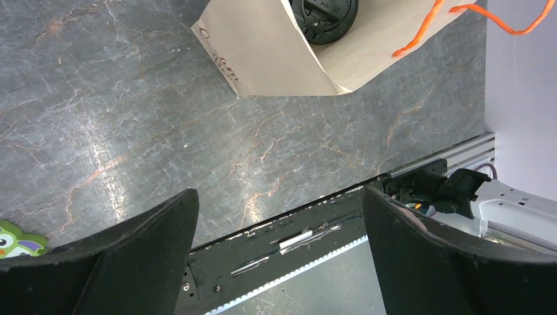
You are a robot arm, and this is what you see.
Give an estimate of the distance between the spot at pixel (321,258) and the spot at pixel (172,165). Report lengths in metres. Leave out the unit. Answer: 0.340
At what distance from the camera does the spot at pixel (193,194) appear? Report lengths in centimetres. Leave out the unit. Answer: 14.1
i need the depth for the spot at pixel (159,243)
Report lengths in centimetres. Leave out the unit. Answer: 10.2
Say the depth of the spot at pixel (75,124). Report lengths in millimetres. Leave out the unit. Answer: 350
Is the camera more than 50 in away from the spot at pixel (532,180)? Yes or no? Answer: no
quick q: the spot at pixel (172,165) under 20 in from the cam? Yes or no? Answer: yes
